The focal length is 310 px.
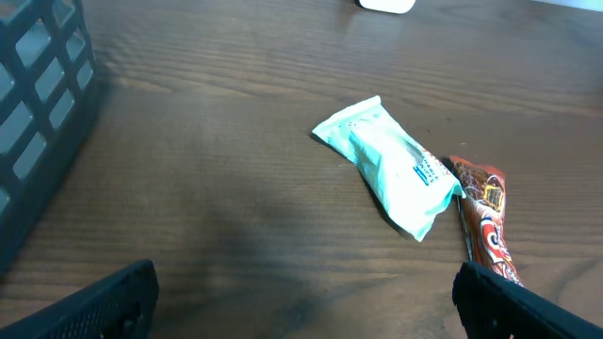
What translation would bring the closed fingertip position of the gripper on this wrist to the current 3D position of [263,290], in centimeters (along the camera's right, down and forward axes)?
(-2.5, 4.4, 10.1)

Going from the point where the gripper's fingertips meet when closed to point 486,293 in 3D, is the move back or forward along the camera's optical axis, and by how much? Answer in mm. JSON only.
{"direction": "back", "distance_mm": 20}

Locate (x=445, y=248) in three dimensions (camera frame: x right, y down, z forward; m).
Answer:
(0.112, 0.062, 0.241)

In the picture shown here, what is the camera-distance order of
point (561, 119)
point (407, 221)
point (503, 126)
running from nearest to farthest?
point (407, 221)
point (503, 126)
point (561, 119)

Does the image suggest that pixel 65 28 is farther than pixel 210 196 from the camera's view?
No

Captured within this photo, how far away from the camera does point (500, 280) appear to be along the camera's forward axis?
0.077 meters

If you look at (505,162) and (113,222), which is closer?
(113,222)

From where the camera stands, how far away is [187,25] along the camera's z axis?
344 millimetres

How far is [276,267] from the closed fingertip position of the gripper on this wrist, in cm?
11.7

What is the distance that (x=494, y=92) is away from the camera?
0.388 metres

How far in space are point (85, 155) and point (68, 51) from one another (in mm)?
78

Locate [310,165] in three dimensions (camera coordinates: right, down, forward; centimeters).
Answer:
(0.6, -0.4, 26.3)

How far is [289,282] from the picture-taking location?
0.202m

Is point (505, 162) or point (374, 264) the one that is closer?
point (374, 264)

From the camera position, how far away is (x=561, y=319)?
0.198ft

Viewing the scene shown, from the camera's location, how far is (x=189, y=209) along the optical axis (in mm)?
218

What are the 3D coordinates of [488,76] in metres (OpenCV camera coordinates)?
(0.250, -0.126, 0.409)

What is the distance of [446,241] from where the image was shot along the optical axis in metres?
0.245

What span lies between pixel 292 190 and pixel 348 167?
5.7 cm

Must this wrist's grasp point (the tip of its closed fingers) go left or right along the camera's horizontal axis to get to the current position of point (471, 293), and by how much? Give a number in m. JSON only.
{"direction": "right", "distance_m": 0.047}

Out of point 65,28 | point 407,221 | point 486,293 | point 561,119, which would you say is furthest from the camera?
point 561,119

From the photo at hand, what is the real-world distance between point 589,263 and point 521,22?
0.476 metres

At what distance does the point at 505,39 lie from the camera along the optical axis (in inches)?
19.31

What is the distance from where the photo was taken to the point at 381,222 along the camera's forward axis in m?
0.244

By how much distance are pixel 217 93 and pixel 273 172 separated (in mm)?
103

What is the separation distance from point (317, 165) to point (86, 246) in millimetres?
173

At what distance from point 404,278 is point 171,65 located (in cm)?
28.4
